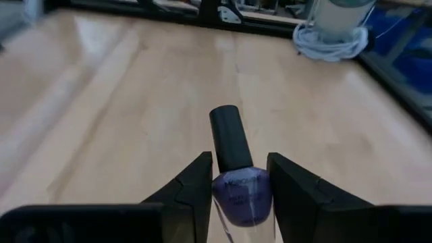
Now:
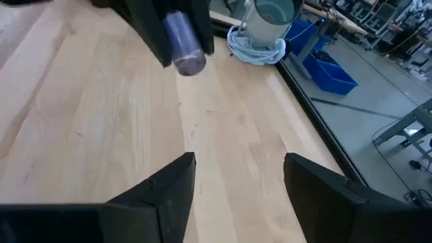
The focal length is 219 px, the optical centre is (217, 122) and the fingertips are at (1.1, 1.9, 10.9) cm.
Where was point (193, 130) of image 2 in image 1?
[256, 129]
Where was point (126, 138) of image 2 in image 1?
[187, 136]
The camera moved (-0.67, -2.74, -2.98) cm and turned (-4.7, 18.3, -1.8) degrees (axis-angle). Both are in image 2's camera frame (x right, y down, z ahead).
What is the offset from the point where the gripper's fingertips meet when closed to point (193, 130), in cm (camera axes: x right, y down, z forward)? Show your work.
Same point in image 1: (256, 129)
Lens distortion: small
With the camera's turn undone = (256, 129) rotated by (4.7, -18.3, 1.8) degrees = (185, 111)
Disparity in y = 111 - 130 = -19 px
Pixels from centre = 111 - 122 = -11 px
Depth = (focal length × move down - pixels from centre × move ahead) / disparity = (219 × (-2.74) - (-11) × (-2.98)) / (-19) = (-600.06 - 32.78) / (-19) = -632.84 / (-19) = 33.3 cm
Right of the camera = (x - centre x) × depth / focal length = (193 - 217) × 33.3 / 219 = -3.6 cm
Down from the camera = (y - centre y) × depth / focal length = (130 - 122) × 33.3 / 219 = 1.2 cm
From the fingertips = (right, down, depth) - fingertips = (-3.6, 1.2, 33.3) - (1.1, 1.9, 10.9) = (-4.7, -0.7, 22.4) cm
Would the fingertips close on that exact spot? no
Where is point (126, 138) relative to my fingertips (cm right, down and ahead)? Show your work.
Same point in image 1: (187, 136)
Lens distortion: small
With the camera's turn undone = (187, 136) rotated by (4.7, -18.3, 1.8) degrees = (110, 116)
Disparity in y = 116 - 138 = -22 px
Pixels from centre = 116 - 122 = -6 px
Depth = (focal length × move down - pixels from centre × move ahead) / disparity = (219 × (-2.74) - (-6) × (-2.98)) / (-22) = (-600.06 - 17.88) / (-22) = -617.94 / (-22) = 28.1 cm
Right of the camera = (x - centre x) × depth / focal length = (126 - 217) × 28.1 / 219 = -11.7 cm
Down from the camera = (y - centre y) × depth / focal length = (138 - 122) × 28.1 / 219 = 2.1 cm
From the fingertips = (right, down, depth) - fingertips = (-11.7, 2.1, 28.1) - (1.1, 1.9, 10.9) = (-12.8, 0.2, 17.2) cm
Would the fingertips close on that exact spot? no
